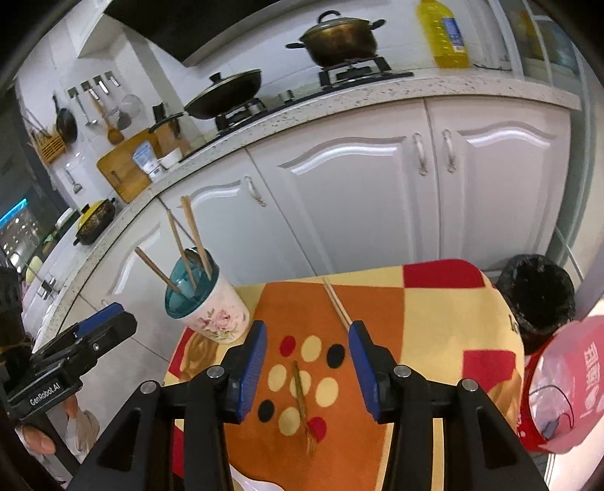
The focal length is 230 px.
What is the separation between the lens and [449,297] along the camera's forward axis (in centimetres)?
28.4

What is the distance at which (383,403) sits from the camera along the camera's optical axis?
0.066 metres

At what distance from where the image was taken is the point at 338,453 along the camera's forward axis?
20.8cm

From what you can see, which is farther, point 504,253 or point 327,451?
point 504,253

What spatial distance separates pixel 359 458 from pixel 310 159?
58.5 cm

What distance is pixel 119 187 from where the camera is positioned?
75.6cm

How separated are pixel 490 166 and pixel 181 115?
104.3cm

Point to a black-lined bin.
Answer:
[536, 298]

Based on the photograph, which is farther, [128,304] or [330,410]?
[128,304]

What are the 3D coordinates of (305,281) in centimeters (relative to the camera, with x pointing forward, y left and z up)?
(42.2, -0.3, -2.5)

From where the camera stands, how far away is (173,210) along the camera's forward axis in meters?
0.768

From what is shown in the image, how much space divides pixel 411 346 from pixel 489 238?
1.734 feet

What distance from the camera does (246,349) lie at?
0.094 m

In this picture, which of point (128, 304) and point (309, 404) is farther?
point (128, 304)

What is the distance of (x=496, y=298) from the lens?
0.241 meters

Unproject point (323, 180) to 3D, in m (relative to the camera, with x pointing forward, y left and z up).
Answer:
(0.558, -0.048, 0.222)

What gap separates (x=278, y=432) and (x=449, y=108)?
649 millimetres

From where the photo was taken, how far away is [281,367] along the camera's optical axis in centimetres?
32.2
